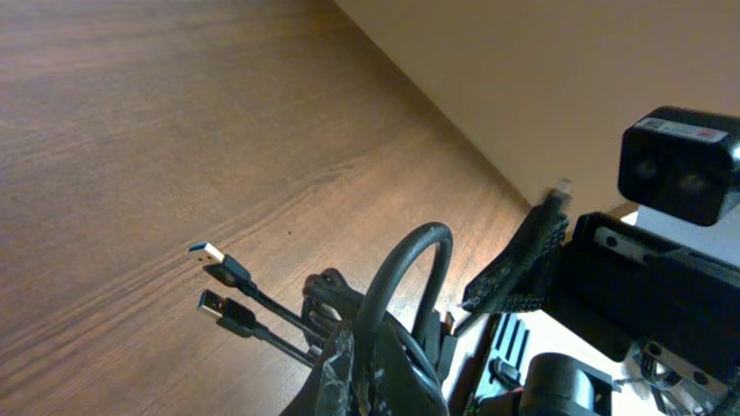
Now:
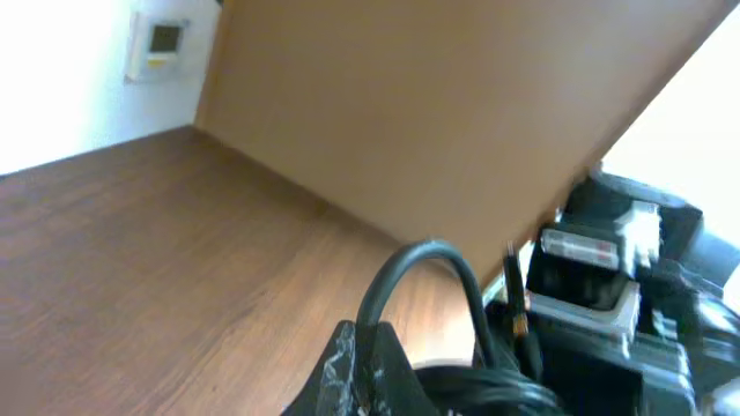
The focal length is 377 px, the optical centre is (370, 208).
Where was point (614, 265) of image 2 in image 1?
moved
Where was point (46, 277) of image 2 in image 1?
[166, 85]
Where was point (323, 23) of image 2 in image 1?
out of view
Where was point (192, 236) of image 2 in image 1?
[296, 91]
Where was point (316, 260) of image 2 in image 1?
[406, 154]
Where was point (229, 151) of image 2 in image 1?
[346, 21]
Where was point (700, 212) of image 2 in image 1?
moved
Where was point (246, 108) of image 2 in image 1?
out of view
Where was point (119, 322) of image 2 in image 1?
[220, 147]
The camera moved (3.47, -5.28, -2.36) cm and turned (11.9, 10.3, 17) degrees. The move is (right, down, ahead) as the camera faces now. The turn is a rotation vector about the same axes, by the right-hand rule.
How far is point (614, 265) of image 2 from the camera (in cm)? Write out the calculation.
In image 1: it moved, so can't triangulate
Estimated depth ≈ 16.1 cm
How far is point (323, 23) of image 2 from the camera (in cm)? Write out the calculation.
In image 1: out of view, so can't triangulate
Estimated depth ≈ 79.6 cm
